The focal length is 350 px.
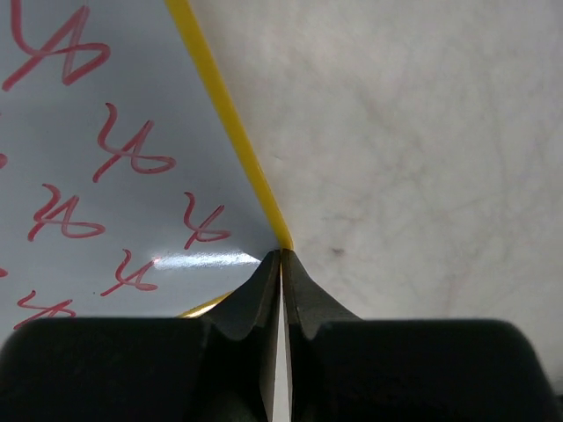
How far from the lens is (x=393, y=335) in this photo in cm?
3.2

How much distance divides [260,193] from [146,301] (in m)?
0.070

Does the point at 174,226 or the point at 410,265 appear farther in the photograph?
the point at 410,265

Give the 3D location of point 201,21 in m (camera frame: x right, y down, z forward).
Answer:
(-0.022, -0.056, 0.101)

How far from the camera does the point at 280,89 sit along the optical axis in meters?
0.117

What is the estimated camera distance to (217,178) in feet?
0.408

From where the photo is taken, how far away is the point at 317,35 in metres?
0.110

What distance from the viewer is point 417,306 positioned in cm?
20.9

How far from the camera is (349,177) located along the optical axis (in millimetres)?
144

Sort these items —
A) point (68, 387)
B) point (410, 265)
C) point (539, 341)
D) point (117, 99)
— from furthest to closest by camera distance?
point (539, 341)
point (410, 265)
point (117, 99)
point (68, 387)

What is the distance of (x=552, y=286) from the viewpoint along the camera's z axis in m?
0.243

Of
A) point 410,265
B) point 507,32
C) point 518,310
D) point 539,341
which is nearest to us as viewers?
point 507,32

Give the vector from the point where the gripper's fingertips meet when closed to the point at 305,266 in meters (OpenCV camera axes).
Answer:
(0.015, 0.008, 0.017)

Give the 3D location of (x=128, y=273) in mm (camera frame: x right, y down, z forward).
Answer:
(-60, 24, 139)

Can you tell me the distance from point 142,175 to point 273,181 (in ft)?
0.155

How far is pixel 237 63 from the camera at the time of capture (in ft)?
0.358

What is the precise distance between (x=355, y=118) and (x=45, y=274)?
0.132 m

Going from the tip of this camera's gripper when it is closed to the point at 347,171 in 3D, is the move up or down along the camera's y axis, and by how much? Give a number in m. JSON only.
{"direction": "up", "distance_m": 0.035}

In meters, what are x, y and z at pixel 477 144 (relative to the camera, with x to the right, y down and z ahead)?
(0.088, -0.031, 0.151)

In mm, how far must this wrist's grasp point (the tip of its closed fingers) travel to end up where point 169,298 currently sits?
50

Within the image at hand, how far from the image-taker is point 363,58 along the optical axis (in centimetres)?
11.8

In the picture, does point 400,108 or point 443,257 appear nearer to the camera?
point 400,108

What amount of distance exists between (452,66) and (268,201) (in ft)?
0.282

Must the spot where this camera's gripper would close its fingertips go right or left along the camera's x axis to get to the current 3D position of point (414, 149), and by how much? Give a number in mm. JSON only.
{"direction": "right", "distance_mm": 59}

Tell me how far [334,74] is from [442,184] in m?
0.078

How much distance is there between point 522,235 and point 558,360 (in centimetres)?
21.2

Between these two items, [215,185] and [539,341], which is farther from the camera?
[539,341]
